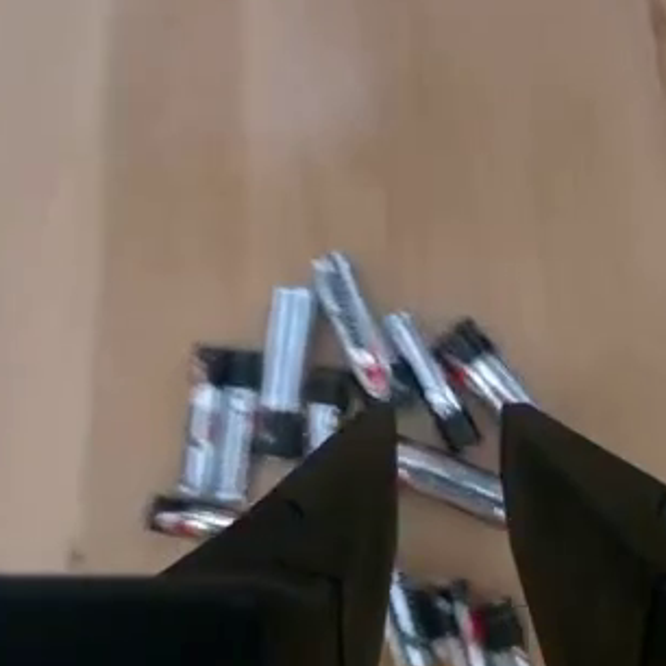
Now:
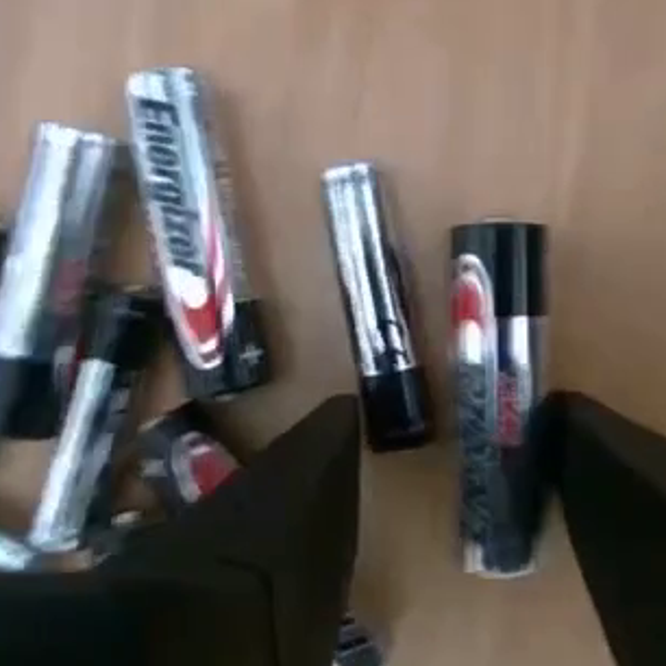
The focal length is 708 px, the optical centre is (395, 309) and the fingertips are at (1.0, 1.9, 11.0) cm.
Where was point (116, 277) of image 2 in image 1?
[323, 362]
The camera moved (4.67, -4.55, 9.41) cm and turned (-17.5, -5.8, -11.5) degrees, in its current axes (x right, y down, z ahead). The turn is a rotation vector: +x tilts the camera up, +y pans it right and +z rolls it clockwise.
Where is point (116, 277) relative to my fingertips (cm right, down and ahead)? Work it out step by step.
In image 1: (323, 362)
Lens distortion: small
Corrected for the turn = (323, 362) rotated by (17.5, 5.8, 11.5) degrees = (407, 136)
Disparity in x = 407 − 116 = 291 px
Pixels from centre = 407 − 395 = 12 px
Depth = (focal length × move right − pixels from centre × move ahead) / disparity = (708 × 4.67 − 12 × 9.41) / 291 = (3306.36 − 112.92) / 291 = 3193.44 / 291 = 11.0 cm
Right of the camera = (x − centre x) × depth / focal length = (116 − 395) × 11.0 / 708 = -4.3 cm
Down from the camera = (y − centre y) × depth / focal length = (277 − 309) × 11.0 / 708 = -0.5 cm
From the fingertips = (right, down, depth) − fingertips = (-4.3, -0.5, 11.0) − (1.0, 1.9, 11.0) = (-5.3, -2.4, 0.0) cm
Is that point where the fingertips would close? no
